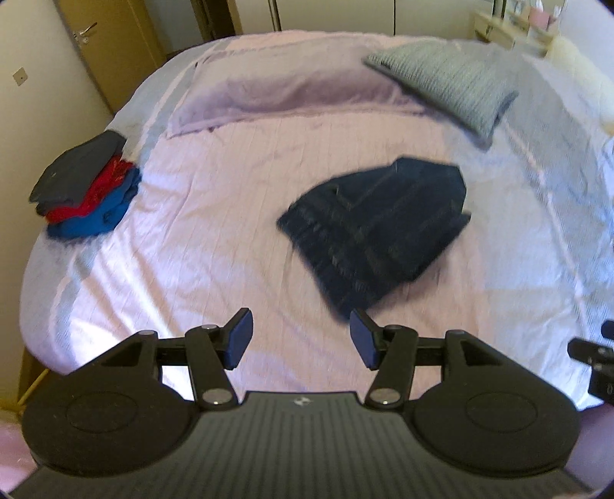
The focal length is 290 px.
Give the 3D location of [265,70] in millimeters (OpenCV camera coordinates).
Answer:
(-93, -422, 571)

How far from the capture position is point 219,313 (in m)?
0.362

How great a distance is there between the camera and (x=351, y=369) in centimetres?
30.9

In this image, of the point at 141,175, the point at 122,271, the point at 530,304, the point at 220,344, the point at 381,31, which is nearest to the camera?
the point at 220,344

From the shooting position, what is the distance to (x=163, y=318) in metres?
0.365

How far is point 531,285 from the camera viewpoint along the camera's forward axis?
0.332 m

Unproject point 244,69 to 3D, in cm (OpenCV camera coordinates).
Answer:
(-14.7, -43.9, 58.3)

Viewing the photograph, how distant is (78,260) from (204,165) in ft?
1.124

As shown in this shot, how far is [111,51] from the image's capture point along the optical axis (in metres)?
1.227

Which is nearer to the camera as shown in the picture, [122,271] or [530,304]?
[530,304]

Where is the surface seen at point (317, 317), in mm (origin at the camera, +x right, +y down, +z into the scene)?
(16, 85, 349)

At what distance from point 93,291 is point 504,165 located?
0.841m

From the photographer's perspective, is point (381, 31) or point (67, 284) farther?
point (381, 31)

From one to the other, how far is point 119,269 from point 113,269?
0.014 metres

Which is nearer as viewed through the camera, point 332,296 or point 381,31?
point 332,296

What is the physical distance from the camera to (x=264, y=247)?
0.421m

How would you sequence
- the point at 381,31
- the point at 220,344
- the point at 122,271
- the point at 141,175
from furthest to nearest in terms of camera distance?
the point at 381,31 > the point at 141,175 > the point at 122,271 > the point at 220,344

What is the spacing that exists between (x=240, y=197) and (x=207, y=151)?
168 mm

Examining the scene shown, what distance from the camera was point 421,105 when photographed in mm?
554

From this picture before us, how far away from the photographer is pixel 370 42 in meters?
0.586

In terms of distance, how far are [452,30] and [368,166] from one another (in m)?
1.953

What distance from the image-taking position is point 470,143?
50.1 centimetres

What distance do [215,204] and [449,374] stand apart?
47.2cm
